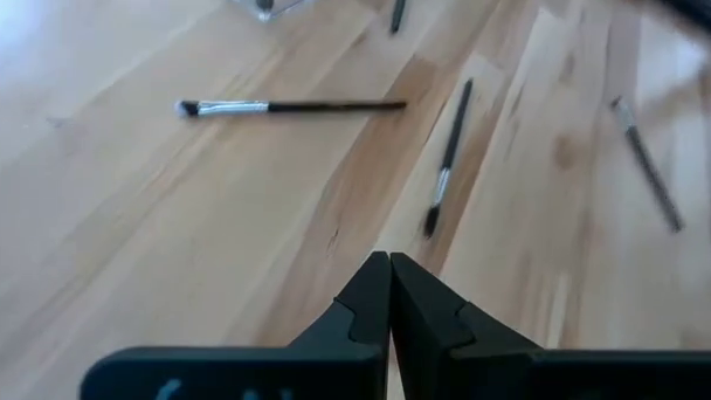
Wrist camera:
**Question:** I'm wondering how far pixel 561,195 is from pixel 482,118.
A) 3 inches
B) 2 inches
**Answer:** A

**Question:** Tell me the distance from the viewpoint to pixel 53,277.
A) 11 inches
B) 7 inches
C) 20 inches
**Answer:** B

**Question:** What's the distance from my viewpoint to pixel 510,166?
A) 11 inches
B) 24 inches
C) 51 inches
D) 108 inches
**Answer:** A

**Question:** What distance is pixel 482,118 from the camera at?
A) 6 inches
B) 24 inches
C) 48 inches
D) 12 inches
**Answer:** D

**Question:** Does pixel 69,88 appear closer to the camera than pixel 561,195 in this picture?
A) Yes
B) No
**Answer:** A

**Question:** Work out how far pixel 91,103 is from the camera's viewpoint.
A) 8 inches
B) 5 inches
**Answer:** A

